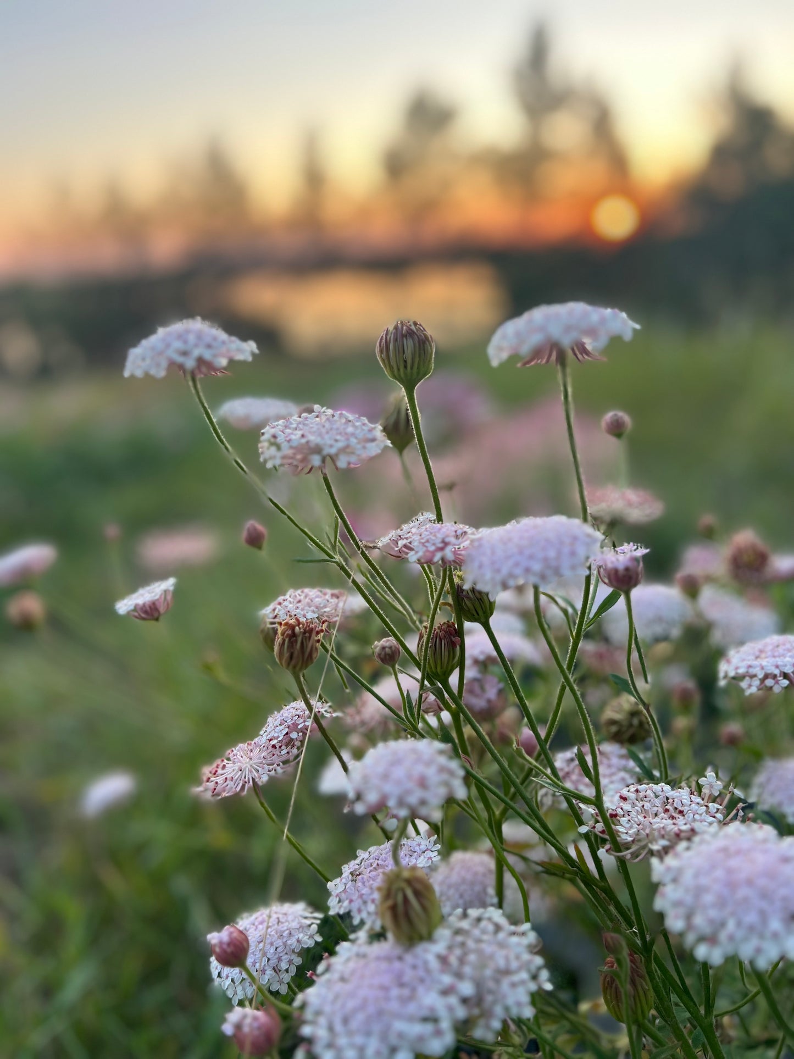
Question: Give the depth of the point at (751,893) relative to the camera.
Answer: 357 millimetres.

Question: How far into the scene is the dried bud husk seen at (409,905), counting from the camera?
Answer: 368 millimetres.

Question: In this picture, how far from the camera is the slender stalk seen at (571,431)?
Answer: 438 millimetres.

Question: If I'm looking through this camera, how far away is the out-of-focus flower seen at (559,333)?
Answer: 411 millimetres.

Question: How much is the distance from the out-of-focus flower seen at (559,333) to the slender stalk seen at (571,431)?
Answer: 39 millimetres.

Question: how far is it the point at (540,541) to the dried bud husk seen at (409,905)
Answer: 107 millimetres.

